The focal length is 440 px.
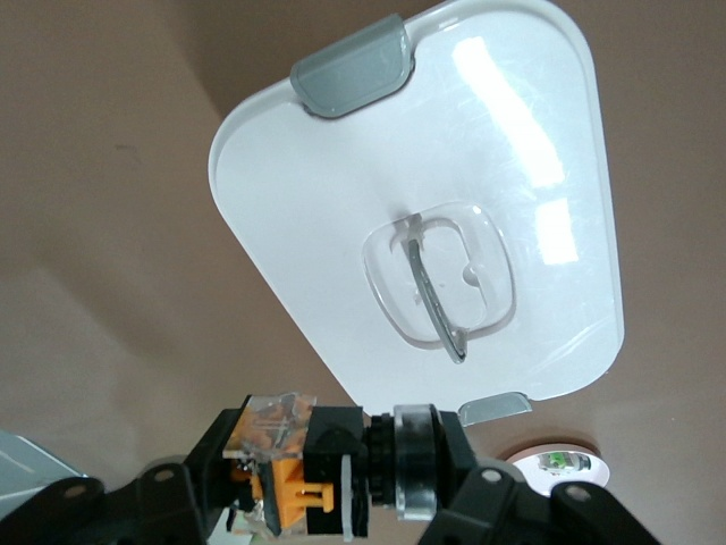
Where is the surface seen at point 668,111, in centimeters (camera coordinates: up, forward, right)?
(14.7, 38.8, 26.9)

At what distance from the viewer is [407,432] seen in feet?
0.44

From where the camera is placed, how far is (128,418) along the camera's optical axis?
684 millimetres

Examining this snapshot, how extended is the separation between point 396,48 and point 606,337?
0.27 metres

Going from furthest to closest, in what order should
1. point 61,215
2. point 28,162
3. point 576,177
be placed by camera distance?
1. point 61,215
2. point 28,162
3. point 576,177

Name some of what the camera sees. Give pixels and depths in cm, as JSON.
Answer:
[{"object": "lid", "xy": [511, 170], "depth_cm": 26.4}, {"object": "orange switch", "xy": [297, 491], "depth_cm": 12.4}]

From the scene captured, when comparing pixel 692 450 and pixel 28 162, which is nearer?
pixel 28 162

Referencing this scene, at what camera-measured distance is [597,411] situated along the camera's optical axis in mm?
648

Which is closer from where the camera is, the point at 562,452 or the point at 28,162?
the point at 28,162

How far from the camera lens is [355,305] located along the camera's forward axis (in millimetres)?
333

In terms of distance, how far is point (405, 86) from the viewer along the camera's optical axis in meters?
0.23

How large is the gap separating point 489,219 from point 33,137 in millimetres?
429

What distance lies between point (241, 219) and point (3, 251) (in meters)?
0.39

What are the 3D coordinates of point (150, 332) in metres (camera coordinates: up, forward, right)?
(-0.071, 0.569, -0.281)

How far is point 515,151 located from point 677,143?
256 millimetres

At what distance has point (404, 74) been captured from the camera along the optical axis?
228mm

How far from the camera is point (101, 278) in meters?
0.52

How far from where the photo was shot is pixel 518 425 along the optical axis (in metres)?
0.67
